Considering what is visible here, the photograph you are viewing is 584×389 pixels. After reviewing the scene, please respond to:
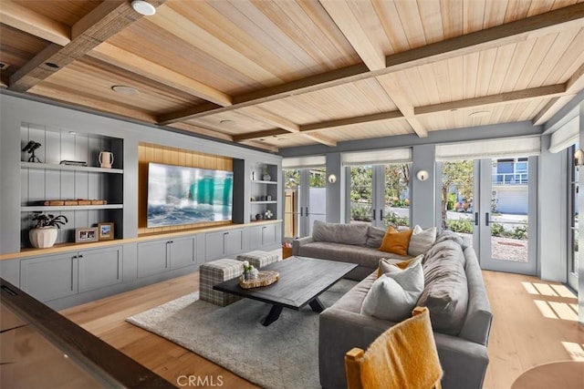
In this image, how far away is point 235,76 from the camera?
2820 mm

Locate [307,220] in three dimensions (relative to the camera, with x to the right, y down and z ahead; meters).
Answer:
(0.41, 0.68, 7.08)

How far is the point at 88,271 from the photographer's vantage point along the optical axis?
3.41 meters

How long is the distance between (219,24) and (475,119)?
4306 mm

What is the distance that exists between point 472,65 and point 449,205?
3311 millimetres

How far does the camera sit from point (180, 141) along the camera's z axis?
4.66 m

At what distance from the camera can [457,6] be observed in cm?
180

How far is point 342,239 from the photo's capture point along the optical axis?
5.03m

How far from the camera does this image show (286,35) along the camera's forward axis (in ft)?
6.90

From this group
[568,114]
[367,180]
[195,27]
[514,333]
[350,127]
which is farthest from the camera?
[367,180]

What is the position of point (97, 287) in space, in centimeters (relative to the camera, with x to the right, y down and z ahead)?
(-245, 117, 348)

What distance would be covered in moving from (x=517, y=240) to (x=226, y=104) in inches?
206

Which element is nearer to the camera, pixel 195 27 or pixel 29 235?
pixel 195 27

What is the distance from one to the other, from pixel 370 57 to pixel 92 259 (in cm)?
385

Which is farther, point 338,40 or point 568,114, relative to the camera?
point 568,114

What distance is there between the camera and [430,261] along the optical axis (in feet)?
9.45

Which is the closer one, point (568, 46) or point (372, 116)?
point (568, 46)

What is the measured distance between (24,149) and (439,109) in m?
5.07

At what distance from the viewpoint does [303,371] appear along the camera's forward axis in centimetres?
213

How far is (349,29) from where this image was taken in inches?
74.7

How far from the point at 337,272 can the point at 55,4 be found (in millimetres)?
3312

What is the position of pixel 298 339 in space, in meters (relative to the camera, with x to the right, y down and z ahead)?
(0.06, 1.36, 2.60)

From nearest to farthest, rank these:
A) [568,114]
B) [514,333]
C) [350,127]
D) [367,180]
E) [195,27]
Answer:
[195,27] < [514,333] < [568,114] < [350,127] < [367,180]
